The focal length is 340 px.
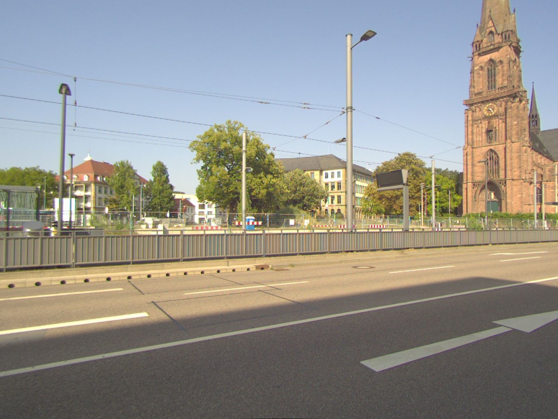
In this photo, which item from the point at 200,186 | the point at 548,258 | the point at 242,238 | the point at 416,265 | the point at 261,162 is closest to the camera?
the point at 416,265

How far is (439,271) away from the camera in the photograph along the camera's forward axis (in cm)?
925

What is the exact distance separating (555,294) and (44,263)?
1163cm

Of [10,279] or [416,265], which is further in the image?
[416,265]

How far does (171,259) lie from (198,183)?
2395 inches

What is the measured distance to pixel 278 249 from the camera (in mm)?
12283

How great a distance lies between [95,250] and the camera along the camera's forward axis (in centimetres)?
937

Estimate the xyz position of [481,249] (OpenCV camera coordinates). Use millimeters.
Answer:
(9698, 1850, 16384)

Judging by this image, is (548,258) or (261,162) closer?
(548,258)

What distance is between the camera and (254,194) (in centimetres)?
6872

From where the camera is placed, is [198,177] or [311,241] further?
[198,177]

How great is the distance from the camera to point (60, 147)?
9.13 meters

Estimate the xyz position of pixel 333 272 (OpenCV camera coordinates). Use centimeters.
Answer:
(148, 167, 938)

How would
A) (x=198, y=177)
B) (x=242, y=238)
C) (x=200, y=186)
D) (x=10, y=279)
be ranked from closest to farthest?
(x=10, y=279)
(x=242, y=238)
(x=200, y=186)
(x=198, y=177)

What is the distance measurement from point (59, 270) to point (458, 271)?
1051 centimetres

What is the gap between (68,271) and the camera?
350 inches

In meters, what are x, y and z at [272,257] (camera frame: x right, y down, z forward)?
(-0.24, 1.62, 11.99)

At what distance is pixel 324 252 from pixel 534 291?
287 inches

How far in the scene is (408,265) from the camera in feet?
35.5

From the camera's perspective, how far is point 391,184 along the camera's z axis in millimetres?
16440

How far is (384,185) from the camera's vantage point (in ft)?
55.1

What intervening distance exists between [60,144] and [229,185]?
55.3 m

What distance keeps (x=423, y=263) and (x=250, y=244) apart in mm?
5786
